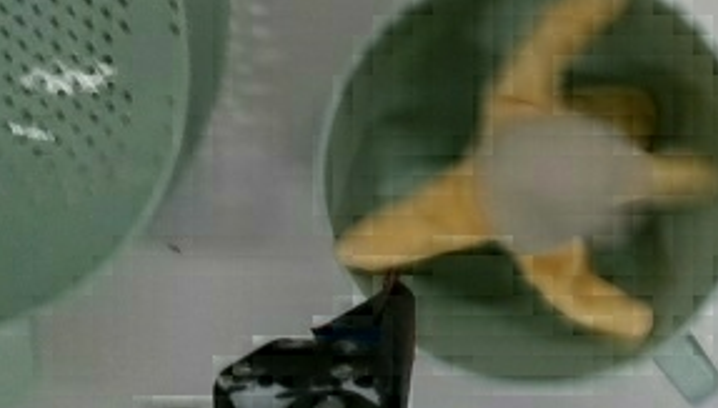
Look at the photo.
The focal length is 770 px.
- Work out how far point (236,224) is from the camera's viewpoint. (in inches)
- 12.0 inches.
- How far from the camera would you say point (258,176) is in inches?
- 12.0 inches.
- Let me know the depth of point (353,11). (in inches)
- 11.7 inches.
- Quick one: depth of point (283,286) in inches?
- 12.0 inches.
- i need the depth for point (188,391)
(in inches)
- 12.2 inches.
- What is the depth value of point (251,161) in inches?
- 12.0 inches.
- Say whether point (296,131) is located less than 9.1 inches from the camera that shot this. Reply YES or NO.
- NO.
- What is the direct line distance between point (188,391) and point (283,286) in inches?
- 2.1 inches.
